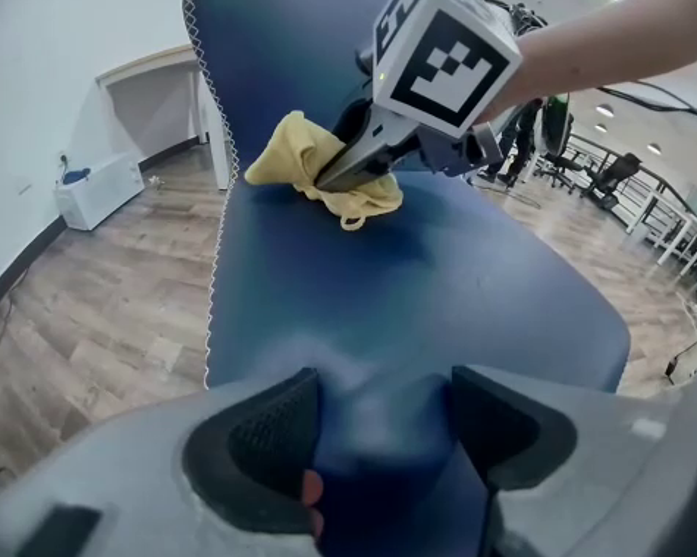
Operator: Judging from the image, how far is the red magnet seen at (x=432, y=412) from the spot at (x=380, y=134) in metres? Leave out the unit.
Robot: can't see any red magnet
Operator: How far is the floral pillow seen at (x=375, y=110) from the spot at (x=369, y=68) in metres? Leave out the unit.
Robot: no floral pillow visible
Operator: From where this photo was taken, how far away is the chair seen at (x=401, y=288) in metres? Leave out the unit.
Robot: 0.156
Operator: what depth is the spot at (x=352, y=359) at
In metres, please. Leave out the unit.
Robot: 0.118
